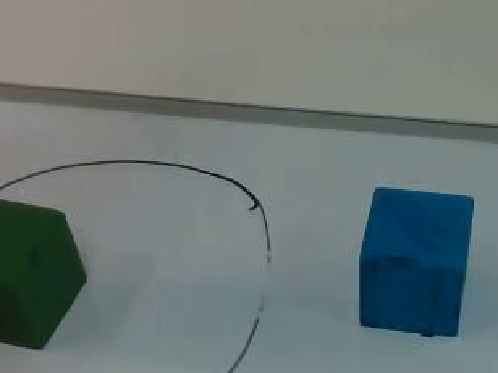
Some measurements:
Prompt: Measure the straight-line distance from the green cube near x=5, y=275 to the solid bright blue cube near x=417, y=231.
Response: 0.189 metres

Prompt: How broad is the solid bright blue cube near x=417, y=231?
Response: 0.048 metres

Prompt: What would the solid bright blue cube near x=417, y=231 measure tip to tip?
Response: 0.068 metres

